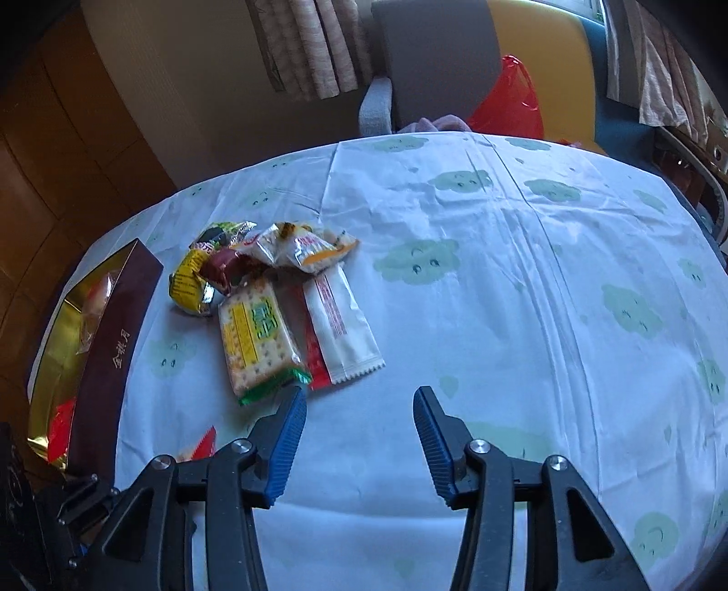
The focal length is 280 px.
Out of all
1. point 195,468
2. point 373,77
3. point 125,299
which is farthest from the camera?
point 373,77

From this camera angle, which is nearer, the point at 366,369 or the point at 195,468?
the point at 195,468

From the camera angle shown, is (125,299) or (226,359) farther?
(125,299)

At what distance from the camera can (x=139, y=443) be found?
0.548 ft

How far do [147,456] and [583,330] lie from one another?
34.3 centimetres

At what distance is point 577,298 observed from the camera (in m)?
0.16

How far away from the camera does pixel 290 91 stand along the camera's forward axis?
773 mm

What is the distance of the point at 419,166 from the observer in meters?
0.28

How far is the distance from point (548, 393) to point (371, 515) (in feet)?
0.40

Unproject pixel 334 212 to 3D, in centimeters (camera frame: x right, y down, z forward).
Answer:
(-2.3, -10.4, 26.2)

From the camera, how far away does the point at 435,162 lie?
277 millimetres

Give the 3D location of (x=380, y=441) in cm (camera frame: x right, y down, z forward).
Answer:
(1.3, 6.8, 14.3)

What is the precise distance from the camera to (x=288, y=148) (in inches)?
47.18

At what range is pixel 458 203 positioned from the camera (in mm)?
231

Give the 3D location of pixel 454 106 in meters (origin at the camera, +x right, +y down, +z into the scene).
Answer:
(0.318, -0.696, 0.682)

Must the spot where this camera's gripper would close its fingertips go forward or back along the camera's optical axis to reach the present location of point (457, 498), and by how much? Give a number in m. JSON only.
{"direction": "back", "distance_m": 0.067}

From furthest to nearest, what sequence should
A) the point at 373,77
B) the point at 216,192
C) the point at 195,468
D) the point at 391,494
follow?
the point at 373,77
the point at 216,192
the point at 391,494
the point at 195,468

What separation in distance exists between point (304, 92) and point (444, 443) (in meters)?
1.10

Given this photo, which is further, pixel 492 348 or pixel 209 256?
pixel 209 256

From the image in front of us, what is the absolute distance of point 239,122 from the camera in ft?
3.52

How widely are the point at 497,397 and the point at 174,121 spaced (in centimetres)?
183.5

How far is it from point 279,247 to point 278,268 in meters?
0.02

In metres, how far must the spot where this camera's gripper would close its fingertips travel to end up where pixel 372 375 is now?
0.04

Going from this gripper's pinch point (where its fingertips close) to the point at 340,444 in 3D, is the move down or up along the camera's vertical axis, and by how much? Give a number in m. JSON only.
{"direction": "down", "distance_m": 0.035}

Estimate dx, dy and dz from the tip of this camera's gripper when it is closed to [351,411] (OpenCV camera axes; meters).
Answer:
(-0.005, 0.018, 0.028)

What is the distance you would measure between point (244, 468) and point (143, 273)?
0.30 metres

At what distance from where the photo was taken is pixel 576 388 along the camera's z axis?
0.13 meters
